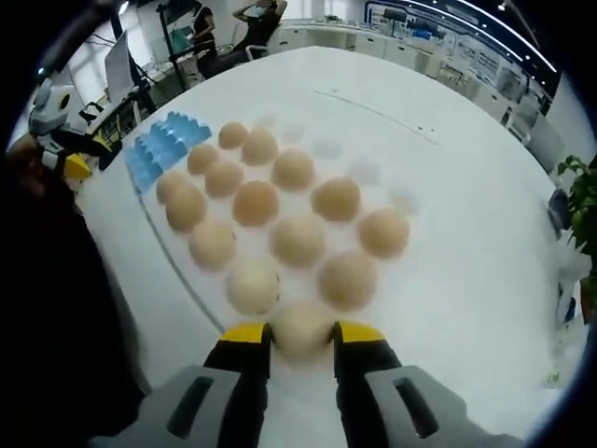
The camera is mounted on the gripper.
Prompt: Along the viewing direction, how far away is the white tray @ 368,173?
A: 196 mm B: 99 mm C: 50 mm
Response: A: 196 mm

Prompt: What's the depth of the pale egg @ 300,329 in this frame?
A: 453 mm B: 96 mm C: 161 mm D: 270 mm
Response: B: 96 mm

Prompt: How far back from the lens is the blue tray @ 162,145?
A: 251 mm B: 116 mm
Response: A: 251 mm

